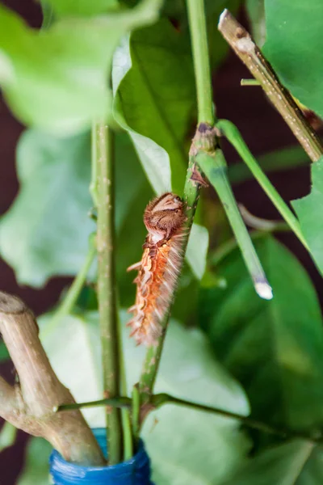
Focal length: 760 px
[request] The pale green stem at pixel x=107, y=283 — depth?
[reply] 28.2cm
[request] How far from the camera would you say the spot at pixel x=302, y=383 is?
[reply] 37.9cm
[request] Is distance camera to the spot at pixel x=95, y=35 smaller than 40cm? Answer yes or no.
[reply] Yes
